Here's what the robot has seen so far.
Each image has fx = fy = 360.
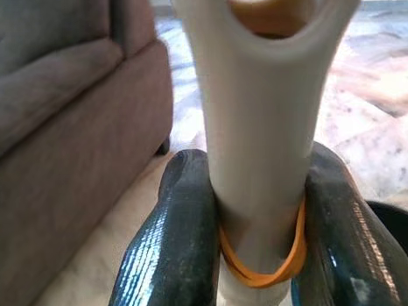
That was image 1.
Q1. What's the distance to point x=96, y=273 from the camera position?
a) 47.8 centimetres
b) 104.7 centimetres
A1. b) 104.7 centimetres

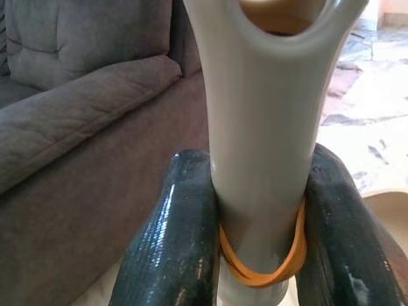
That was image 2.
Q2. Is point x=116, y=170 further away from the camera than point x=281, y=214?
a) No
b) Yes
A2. b) Yes

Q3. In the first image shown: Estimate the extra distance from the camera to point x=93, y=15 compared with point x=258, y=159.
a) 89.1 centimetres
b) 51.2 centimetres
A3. a) 89.1 centimetres

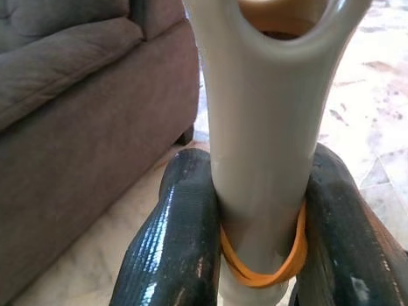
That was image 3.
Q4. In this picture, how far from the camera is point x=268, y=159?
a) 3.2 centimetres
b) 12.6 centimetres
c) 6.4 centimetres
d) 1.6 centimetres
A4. c) 6.4 centimetres

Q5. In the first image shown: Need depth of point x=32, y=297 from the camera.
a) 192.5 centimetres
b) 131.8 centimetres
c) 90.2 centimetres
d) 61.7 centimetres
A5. c) 90.2 centimetres

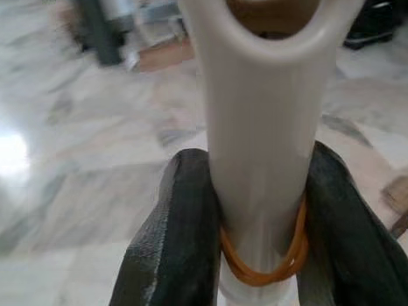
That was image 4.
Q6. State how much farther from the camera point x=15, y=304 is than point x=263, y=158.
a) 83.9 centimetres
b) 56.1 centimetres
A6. a) 83.9 centimetres

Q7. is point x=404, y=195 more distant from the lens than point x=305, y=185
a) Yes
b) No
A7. a) Yes

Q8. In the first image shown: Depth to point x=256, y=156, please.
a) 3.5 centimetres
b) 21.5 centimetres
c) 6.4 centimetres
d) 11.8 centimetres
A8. c) 6.4 centimetres

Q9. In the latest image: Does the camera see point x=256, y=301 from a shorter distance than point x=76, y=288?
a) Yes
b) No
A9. a) Yes

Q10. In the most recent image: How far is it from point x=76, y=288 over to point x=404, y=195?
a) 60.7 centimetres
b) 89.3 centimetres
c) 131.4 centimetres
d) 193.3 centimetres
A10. b) 89.3 centimetres

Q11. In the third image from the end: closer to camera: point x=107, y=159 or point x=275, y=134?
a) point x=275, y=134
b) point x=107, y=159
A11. a) point x=275, y=134

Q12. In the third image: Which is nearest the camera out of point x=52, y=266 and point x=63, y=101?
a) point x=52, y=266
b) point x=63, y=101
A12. b) point x=63, y=101

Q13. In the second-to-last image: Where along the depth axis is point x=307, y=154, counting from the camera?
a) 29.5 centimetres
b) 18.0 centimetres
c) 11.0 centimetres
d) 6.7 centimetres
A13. d) 6.7 centimetres

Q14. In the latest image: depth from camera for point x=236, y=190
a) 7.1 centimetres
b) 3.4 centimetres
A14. a) 7.1 centimetres

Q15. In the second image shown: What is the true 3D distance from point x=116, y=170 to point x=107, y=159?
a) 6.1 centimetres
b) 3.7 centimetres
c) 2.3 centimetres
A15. b) 3.7 centimetres

